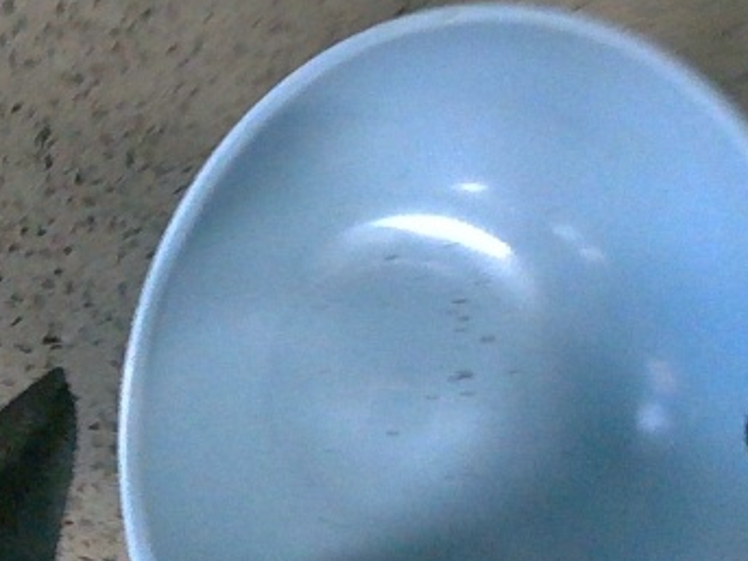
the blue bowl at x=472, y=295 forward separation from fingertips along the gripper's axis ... 7.7 cm
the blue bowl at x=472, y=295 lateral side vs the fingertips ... Right
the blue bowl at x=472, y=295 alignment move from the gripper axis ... Right: 2.3 cm; down: 3.9 cm
